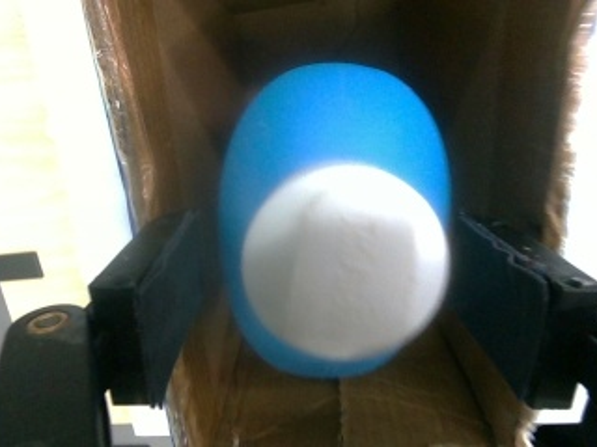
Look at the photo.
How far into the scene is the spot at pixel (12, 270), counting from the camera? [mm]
301
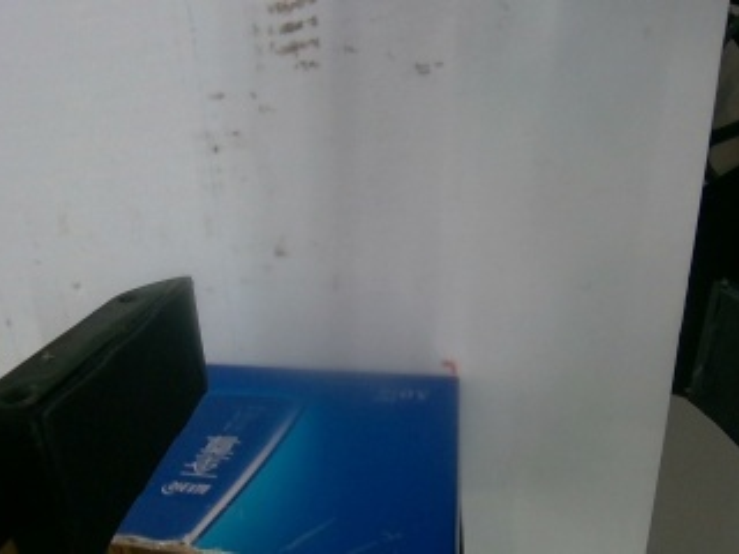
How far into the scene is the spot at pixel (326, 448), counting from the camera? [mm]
263
